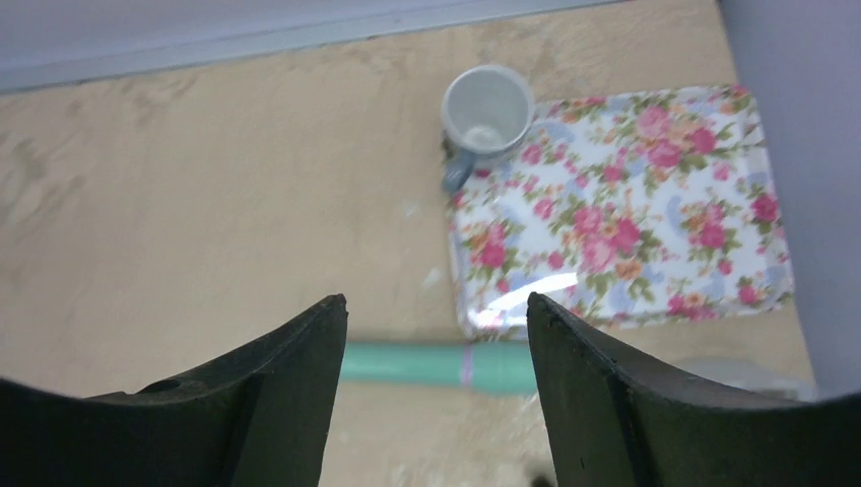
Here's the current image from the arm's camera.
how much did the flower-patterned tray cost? Can't tell its price from a photo.
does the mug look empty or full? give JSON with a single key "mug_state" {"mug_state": "empty"}
Check whether the floral tray seen at (628,214) measures more than 70 centimetres from side to side. Answer yes or no. no
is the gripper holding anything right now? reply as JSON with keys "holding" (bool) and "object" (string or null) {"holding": false, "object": null}
